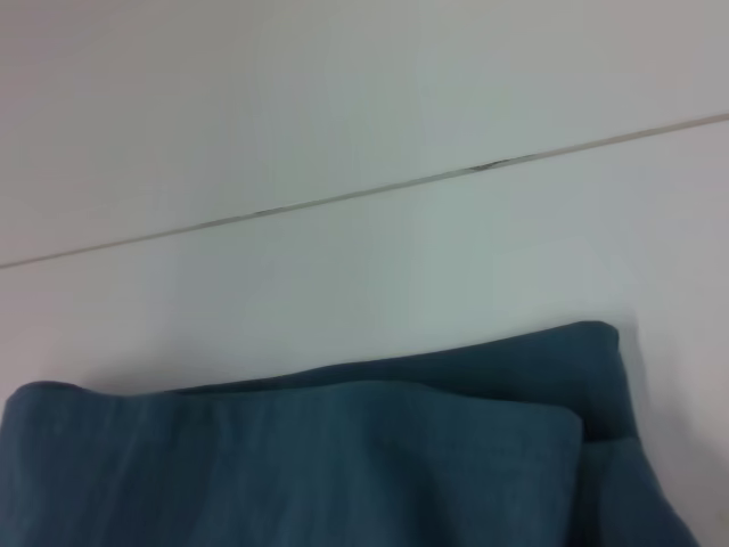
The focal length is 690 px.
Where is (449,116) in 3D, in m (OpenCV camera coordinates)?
(0.037, -0.075, 0.326)

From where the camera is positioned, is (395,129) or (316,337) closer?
(316,337)

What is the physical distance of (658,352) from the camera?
236 millimetres

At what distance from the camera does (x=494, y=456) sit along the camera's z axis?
0.719 feet

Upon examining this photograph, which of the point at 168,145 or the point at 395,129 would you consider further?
the point at 168,145

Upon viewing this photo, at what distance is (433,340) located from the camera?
0.884ft

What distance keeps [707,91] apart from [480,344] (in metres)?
0.139

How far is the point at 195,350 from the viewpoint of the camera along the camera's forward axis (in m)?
0.314

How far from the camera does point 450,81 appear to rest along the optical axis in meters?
0.338

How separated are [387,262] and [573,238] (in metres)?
0.077

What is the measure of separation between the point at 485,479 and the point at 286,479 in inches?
2.86

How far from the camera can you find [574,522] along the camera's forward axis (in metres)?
0.198

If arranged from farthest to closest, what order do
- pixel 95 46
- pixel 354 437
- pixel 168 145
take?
pixel 95 46 > pixel 168 145 > pixel 354 437

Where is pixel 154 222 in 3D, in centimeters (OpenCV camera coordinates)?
(-11.6, -2.8, 36.9)

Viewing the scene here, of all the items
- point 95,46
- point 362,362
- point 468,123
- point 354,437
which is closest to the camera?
point 354,437

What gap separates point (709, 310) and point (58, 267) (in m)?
0.320

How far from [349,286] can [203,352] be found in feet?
0.241

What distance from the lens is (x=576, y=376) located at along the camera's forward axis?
0.236 meters

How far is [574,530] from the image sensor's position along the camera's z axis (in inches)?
7.75

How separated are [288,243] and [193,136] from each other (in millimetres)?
112

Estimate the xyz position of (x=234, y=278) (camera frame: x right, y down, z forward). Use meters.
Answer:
(-0.065, 0.001, 0.327)

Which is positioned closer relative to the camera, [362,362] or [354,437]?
[354,437]

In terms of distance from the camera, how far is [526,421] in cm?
22.0
